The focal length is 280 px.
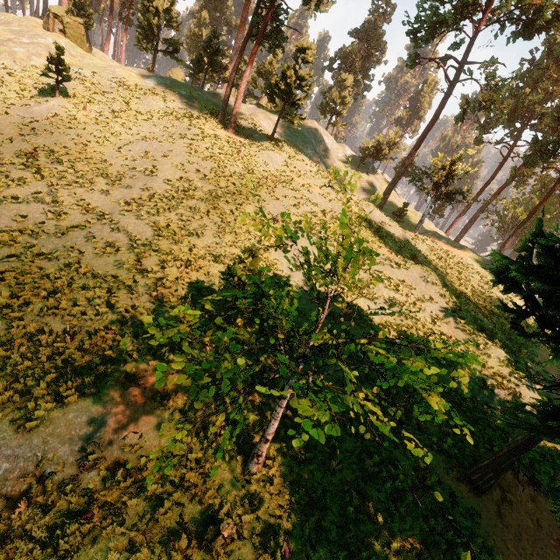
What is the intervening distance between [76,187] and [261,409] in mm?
15938

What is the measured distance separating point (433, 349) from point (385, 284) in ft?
37.1

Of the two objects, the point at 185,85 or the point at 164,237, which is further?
the point at 185,85

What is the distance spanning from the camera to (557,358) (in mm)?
7418

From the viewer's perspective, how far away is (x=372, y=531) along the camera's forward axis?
7035 mm

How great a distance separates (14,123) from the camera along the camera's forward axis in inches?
798

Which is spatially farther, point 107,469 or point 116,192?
point 116,192

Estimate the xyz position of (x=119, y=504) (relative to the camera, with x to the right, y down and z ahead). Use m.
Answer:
(-3.79, 5.29, 6.61)

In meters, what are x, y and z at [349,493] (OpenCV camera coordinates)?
(1.91, 5.86, 7.71)

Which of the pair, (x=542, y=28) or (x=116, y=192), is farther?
(x=542, y=28)

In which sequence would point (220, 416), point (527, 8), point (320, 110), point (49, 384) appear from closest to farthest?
point (220, 416) → point (49, 384) → point (527, 8) → point (320, 110)

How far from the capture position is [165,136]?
73.9 ft

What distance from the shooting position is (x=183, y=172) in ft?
61.5

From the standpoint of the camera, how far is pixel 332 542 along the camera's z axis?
22.2 ft

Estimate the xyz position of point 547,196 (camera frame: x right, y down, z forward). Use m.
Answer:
(29.88, -9.34, 31.30)

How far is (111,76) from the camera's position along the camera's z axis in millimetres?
29062

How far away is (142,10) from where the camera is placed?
32594 millimetres

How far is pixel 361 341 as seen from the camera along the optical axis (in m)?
5.29

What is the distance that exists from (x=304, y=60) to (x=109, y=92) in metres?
18.4

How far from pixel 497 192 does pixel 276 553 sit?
62.1m

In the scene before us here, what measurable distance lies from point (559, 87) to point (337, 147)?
30.3 m

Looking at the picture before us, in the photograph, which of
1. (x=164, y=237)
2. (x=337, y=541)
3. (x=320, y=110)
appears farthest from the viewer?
(x=320, y=110)

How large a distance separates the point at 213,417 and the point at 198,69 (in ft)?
130
